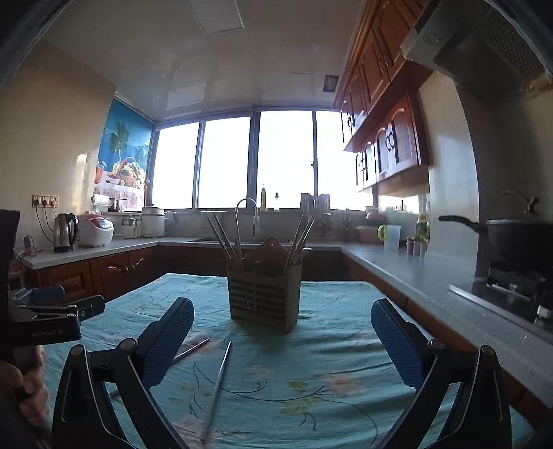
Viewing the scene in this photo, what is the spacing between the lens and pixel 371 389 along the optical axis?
8.38 inches

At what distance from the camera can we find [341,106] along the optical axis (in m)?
1.832

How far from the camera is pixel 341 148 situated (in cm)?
193.8

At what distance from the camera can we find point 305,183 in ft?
7.030

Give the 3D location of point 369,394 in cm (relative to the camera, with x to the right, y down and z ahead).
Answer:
(11.6, 20.4, 20.2)

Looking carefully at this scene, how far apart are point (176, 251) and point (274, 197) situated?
104.9 centimetres

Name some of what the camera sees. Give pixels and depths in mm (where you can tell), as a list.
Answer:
- slatted wooden utensil holder (264, 297): 411 mm
- grey countertop (414, 273): 627 mm
- black wok (518, 235)

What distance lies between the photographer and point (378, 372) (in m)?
0.246

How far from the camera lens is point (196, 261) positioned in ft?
4.923

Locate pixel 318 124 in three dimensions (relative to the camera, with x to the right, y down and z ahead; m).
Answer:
(0.414, -1.248, 2.110)

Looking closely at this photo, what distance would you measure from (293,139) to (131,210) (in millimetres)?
1963

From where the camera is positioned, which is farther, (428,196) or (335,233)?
(335,233)

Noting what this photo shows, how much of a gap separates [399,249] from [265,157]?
5.288ft

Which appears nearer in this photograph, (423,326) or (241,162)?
(423,326)

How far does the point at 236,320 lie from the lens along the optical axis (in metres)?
0.441

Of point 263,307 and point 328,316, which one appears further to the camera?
point 328,316

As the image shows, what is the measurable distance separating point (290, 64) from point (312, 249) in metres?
1.538

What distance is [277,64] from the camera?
135.2 cm
